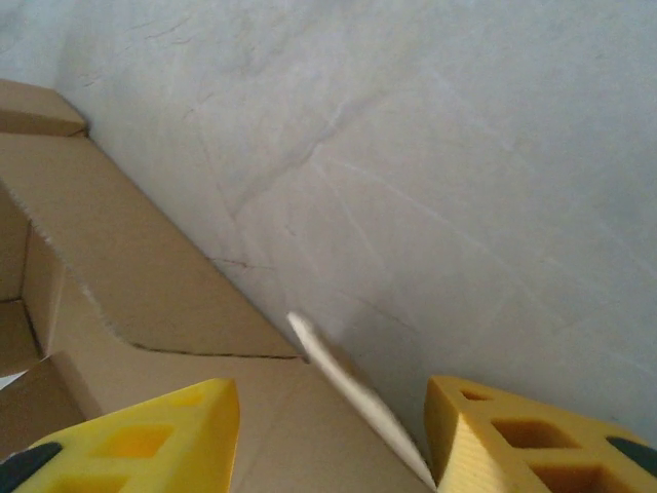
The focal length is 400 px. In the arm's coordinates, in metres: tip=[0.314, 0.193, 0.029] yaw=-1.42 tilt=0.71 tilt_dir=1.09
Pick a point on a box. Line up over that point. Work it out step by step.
Box: pixel (133, 318)
Spot straight below the gripper: (369, 374)
Error right in the picture ≈ -0.049 m
Error up in the picture ≈ 0.017 m
Picture right, in the arm's axes = (cos(yaw), sin(yaw)) = (cos(-1.42), sin(-1.42)) = (0.150, -0.989)
Picture up, in the arm's axes = (-sin(yaw), cos(yaw)) = (0.989, 0.150)
Move = error right * picture right + error up * picture up = -0.049 * (0.150, -0.989) + 0.017 * (0.989, 0.150) = (0.009, 0.051) m
Goal = tip + move = (0.314, 0.193) + (0.009, 0.051) = (0.323, 0.244) m
Length of the move = sqrt(0.009^2 + 0.051^2) = 0.052 m
Lined up before the move (within 0.02 m)? 0.052 >= 0.02, so no
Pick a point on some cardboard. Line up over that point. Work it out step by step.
Cardboard: pixel (31, 108)
Spot straight below the gripper: (369, 374)
Error right in the picture ≈ -0.152 m
Error up in the picture ≈ 0.092 m
Picture right, in the arm's axes = (cos(yaw), sin(yaw)) = (cos(-1.42), sin(-1.42)) = (0.150, -0.989)
Picture up, in the arm's axes = (-sin(yaw), cos(yaw)) = (0.989, 0.150)
Move = error right * picture right + error up * picture up = -0.152 * (0.150, -0.989) + 0.092 * (0.989, 0.150) = (0.068, 0.164) m
Goal = tip + move = (0.314, 0.193) + (0.068, 0.164) = (0.382, 0.357) m
Length of the move = sqrt(0.068^2 + 0.164^2) = 0.178 m
Lined up before the move (within 0.02 m)? 0.178 >= 0.02, so no
